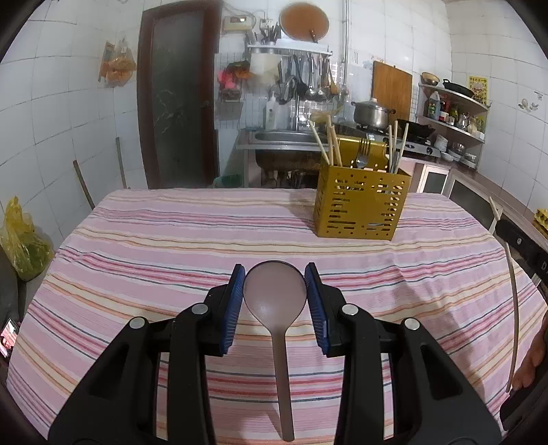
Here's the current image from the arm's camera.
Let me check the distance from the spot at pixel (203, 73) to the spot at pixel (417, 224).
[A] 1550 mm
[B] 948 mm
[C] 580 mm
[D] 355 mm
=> A
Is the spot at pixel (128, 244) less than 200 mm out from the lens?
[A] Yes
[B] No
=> B
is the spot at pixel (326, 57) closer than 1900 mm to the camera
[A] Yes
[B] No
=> A
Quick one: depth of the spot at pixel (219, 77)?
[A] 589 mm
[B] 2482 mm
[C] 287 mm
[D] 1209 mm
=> D
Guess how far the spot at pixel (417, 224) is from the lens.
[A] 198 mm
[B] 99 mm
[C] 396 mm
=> C
